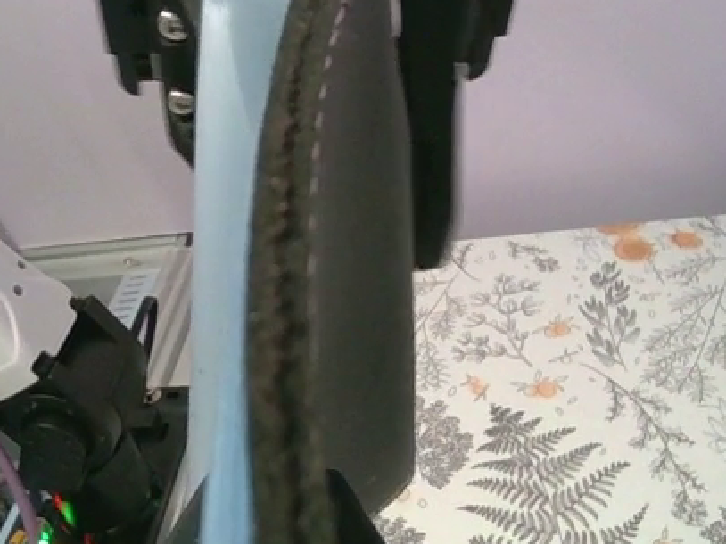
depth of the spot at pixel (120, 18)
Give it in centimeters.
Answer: 18.2 centimeters
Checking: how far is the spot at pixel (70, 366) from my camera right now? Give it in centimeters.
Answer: 39.6 centimeters
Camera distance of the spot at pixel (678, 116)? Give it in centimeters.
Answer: 62.9 centimeters
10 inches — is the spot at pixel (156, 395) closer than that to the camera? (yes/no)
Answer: no
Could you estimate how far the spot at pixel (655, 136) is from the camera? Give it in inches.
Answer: 25.2 inches
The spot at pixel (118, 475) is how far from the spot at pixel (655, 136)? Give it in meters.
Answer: 0.483 meters
